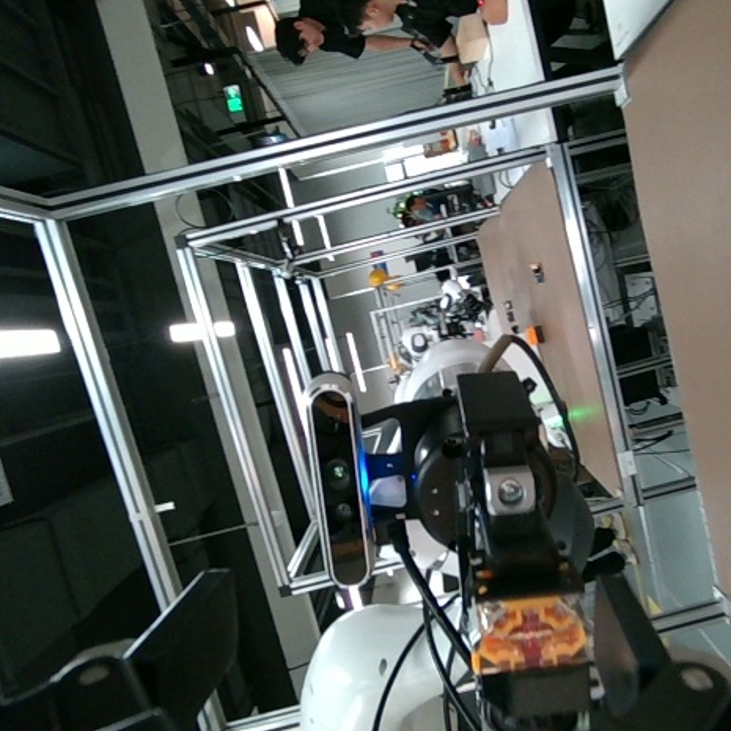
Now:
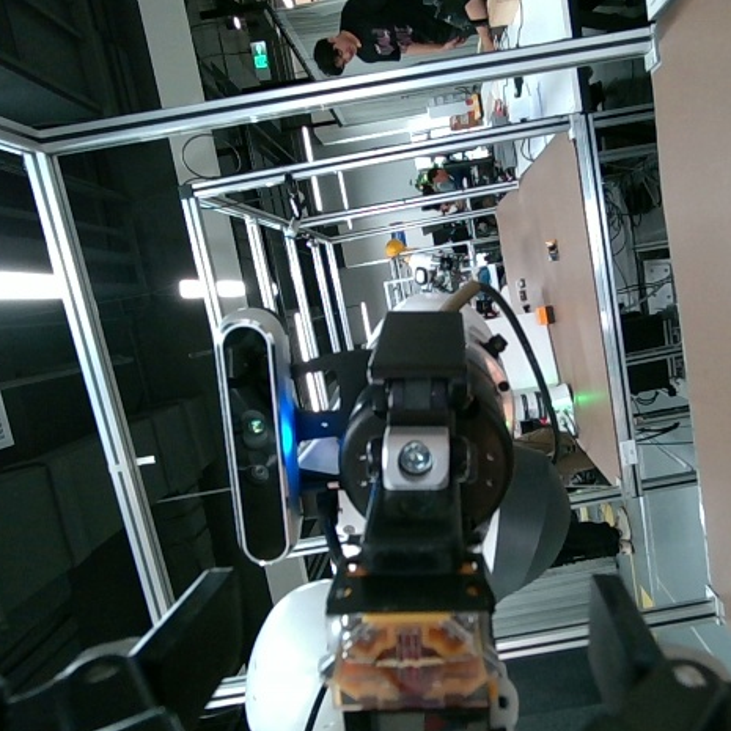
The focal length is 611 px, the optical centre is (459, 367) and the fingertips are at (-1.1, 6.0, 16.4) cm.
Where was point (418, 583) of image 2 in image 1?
[533, 578]
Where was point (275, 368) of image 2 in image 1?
[354, 422]
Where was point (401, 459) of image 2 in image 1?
[500, 492]
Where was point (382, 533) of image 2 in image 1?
[499, 546]
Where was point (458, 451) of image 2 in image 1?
[537, 483]
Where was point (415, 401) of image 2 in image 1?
[501, 448]
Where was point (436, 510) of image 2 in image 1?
[530, 527]
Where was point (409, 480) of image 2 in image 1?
[507, 507]
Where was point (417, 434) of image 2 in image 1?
[508, 473]
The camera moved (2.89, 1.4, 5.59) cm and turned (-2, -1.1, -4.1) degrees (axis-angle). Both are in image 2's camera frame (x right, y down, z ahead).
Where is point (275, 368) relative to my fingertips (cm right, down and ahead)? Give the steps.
Same point in image 1: (354, 422)
Lens distortion: small
With the camera's turn undone = (354, 422) rotated by (2, 1.1, 4.1) degrees = (363, 393)
Shift in x = 363 - 275 = 88 px
Pixels from centre = 363 - 459 = -96 px
Depth = (focal length * move right - pixels from centre * move ahead) / shift = (611 * 2.89 - (-96) * 5.59) / 88 = (1765.79 - (-536.64)) / 88 = 2302.43 / 88 = 26.2 cm
Right of the camera = (x - centre x) * depth / focal length = (275 - 459) * 26.2 / 611 = -7.9 cm
Down from the camera = (y - centre y) * depth / focal length = (368 - 367) * 26.2 / 611 = 0.0 cm
From the fingertips = (right, down, depth) - fingertips = (-7.9, 0.0, 26.2) - (-1.1, 6.0, 16.4) = (-6.8, -6.0, 9.8) cm
Would closing now pinch that exact spot? no
